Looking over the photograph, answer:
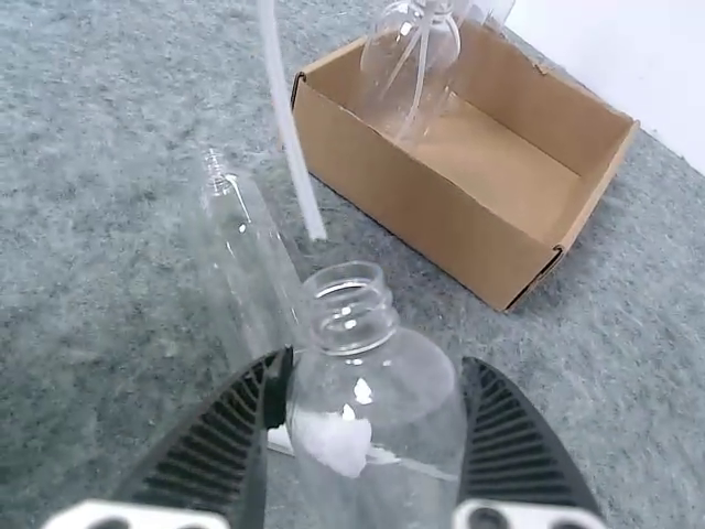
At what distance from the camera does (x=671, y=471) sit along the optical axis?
0.750ft

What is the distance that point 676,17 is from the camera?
363 mm

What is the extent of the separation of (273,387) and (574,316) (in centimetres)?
20.0

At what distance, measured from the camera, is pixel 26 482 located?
0.158 m

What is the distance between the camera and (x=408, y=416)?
116 millimetres

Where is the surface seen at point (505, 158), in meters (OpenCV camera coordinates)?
(0.093, -0.071, 0.330)

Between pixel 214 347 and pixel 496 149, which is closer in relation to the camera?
pixel 214 347

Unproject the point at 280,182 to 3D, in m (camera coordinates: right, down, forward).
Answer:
(-0.044, -0.044, 0.261)

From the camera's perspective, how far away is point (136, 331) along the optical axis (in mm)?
195

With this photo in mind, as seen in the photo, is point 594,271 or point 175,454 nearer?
point 175,454

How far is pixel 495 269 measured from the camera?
0.234m

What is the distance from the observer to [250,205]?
0.246m

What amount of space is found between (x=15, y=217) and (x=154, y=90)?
105 mm

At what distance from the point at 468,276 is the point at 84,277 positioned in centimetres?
17.1

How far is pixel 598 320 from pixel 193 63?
274mm

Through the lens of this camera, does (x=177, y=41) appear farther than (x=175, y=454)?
Yes

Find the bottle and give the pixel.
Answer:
[354, 320]

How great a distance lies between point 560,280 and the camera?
277 millimetres
